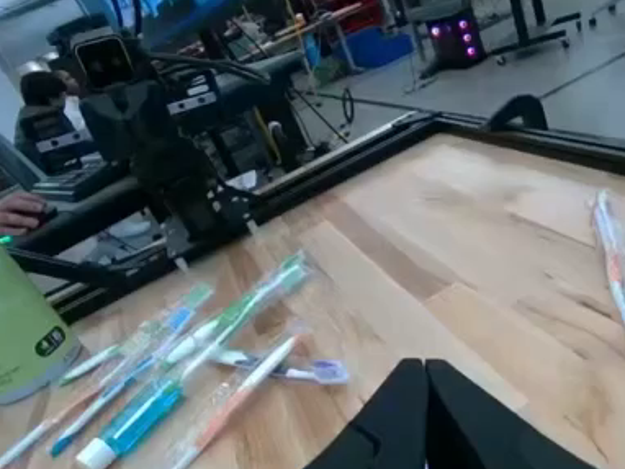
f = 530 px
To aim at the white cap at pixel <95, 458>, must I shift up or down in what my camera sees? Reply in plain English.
For the jaws to point directly at the white cap at pixel <95, 458>, the camera frame direction is down.
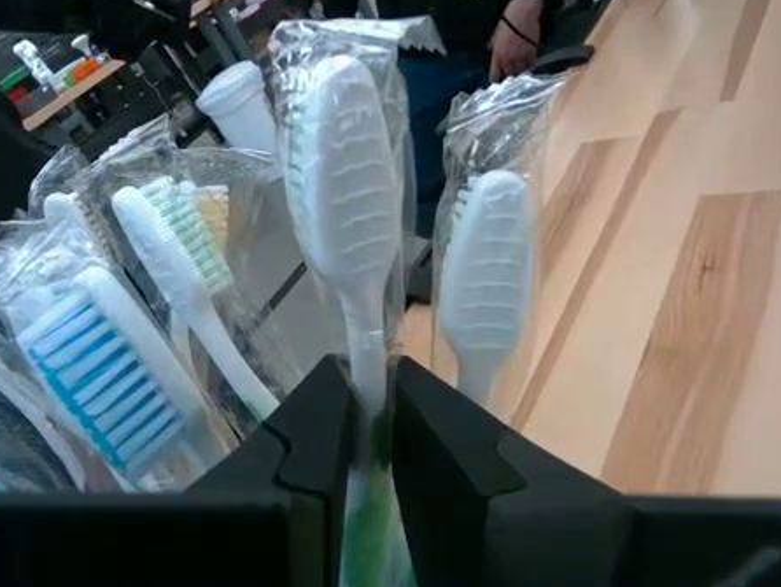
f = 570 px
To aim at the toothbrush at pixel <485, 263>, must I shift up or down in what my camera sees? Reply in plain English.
For the jaws to point directly at the toothbrush at pixel <485, 263>, the camera frame direction is up.
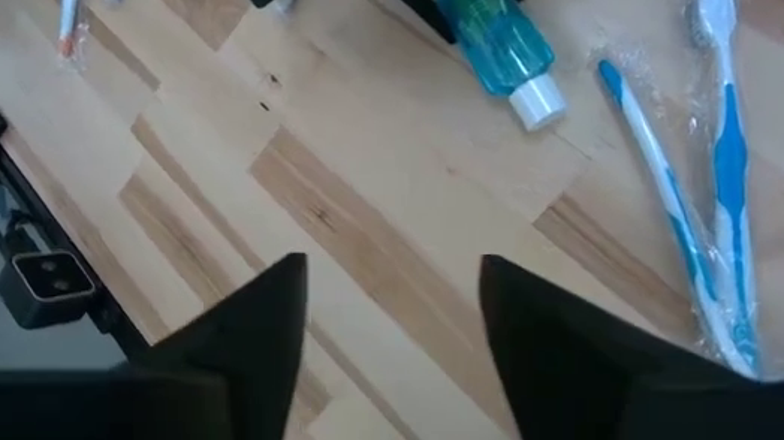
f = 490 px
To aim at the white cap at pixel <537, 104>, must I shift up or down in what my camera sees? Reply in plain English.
For the jaws to point directly at the white cap at pixel <537, 104>, the camera frame direction is up.
